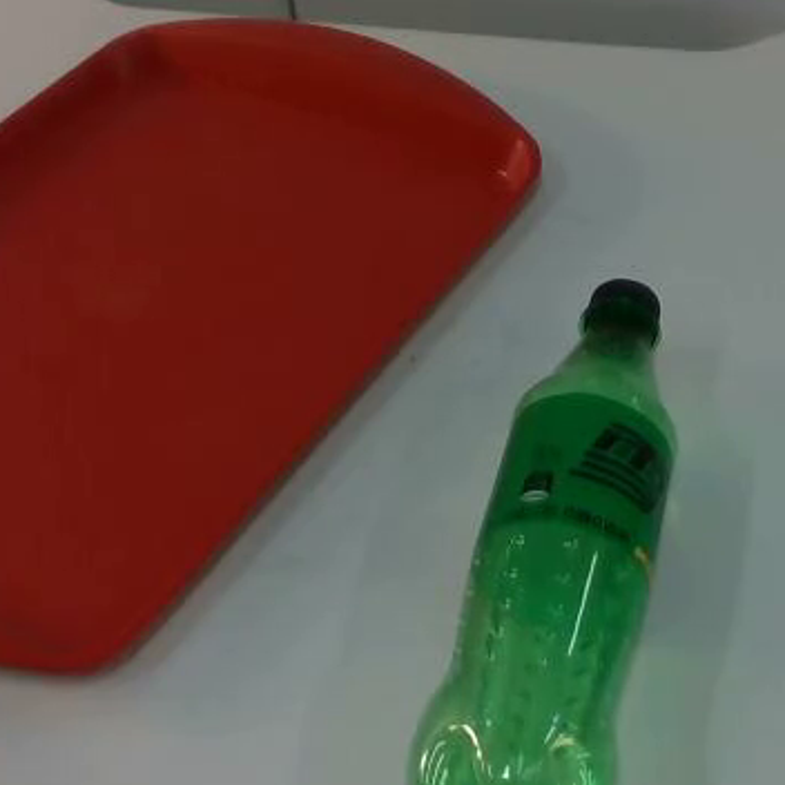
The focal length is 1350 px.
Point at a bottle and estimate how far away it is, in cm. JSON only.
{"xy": [514, 748], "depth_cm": 40.1}
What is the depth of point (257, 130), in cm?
68.5
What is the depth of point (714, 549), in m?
0.503
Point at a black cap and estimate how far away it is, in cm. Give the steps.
Location: (623, 306)
Edge pixels: (590, 301), (658, 315)
Apparent size = sqrt((658 - 590)**2 + (315 - 301)**2) = 69 px
Physical size ~ 2.7 cm
Depth = focal length * physical size / apparent size = 1350 * 2.7 / 69 = 52.8 cm
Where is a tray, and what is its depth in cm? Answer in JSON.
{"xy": [76, 351], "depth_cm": 58.3}
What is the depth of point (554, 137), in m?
0.676
